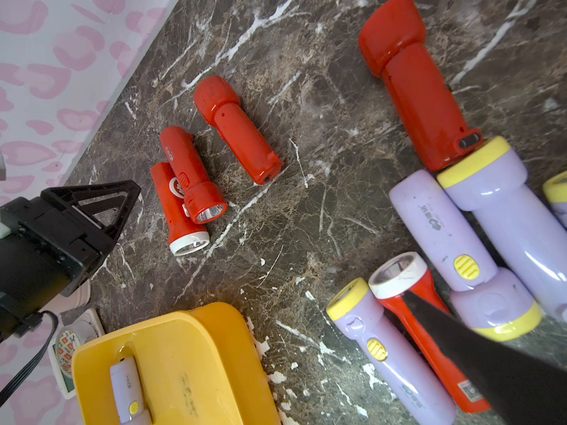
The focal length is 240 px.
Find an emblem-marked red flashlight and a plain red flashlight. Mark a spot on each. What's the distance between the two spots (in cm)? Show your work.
Emblem-marked red flashlight: at (203, 199), depth ≈ 27.4 cm
Plain red flashlight: at (217, 102), depth ≈ 26.0 cm
Gap across the image ≈ 10.1 cm
Depth gap = 27.4 − 26.0 = 1.4 cm
Distance = √(gap across the image² + depth gap²) = √(10.1² + 1.4²) = 10.2 cm
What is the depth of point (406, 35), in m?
0.18
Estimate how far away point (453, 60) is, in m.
0.20
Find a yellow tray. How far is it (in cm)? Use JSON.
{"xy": [194, 351], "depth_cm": 33.3}
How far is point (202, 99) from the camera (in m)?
0.27
